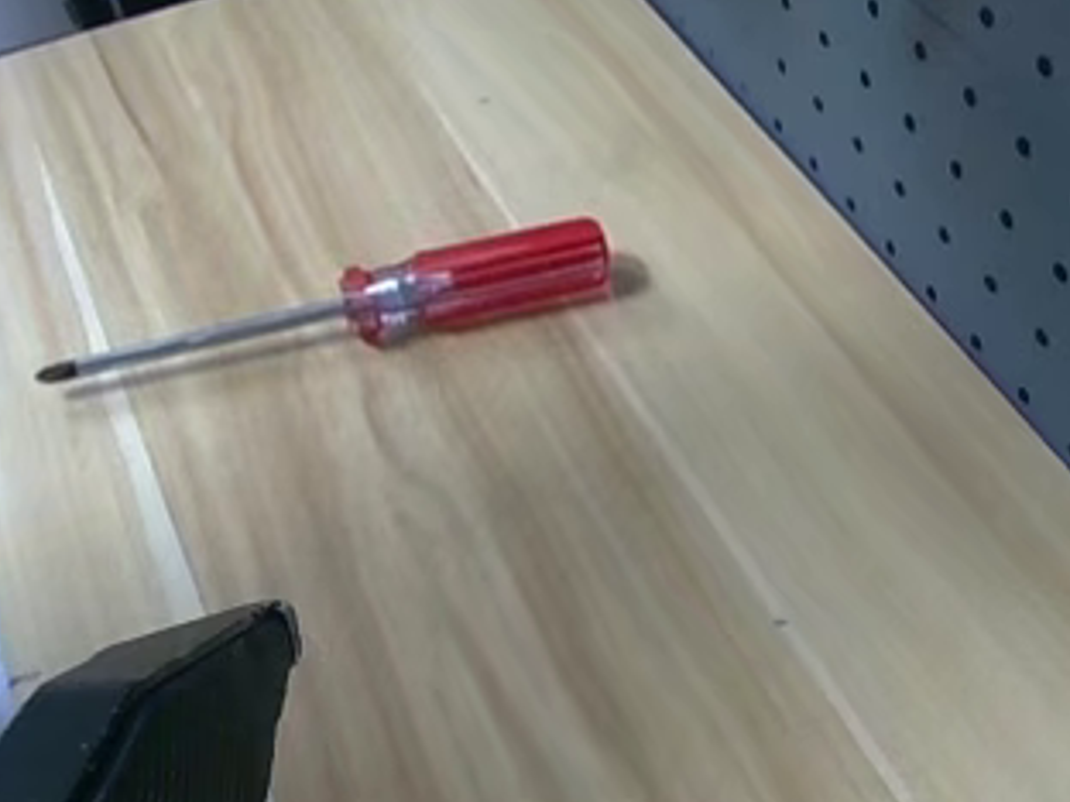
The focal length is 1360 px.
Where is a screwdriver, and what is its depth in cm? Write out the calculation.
Pixel: (557, 265)
Edge pixels: (43, 381), (608, 252)
Apparent size = sqrt((608 - 43)**2 + (381 - 252)**2) = 580 px
True size ~ 18.1 cm
Distance from the camera = focal length * true size / apparent size = 1360 * 18.1 / 580 = 42.4 cm
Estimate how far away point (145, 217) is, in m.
0.473
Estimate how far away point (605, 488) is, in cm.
38.8
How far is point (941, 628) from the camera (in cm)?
35.4
